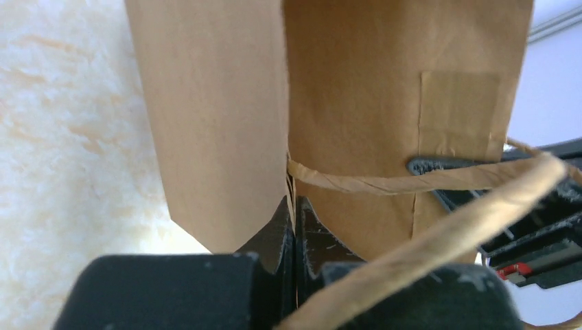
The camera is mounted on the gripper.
distance camera point (547, 242)
[meters] Roughly is fine. 0.17 m
distance point (547, 242) and point (329, 156)
[meters] Roughly is fine. 0.15 m
Check whether the distance from the camera to point (235, 26) is below 0.3 m. Yep
Between point (200, 148) and point (235, 26), how far is it (meters)? Roughly is fine. 0.09 m
What's the depth of point (14, 104) in this frame (meters)? Roughly is fine. 0.35 m
Distance of point (14, 104) relative to point (7, 146) (meters)? Roughly is fine. 0.05 m
How far away from the viewer does point (462, 38) sit (meters)? Roughly is fine. 0.17 m
Need to know if point (7, 146) is further from the camera than point (329, 156). Yep
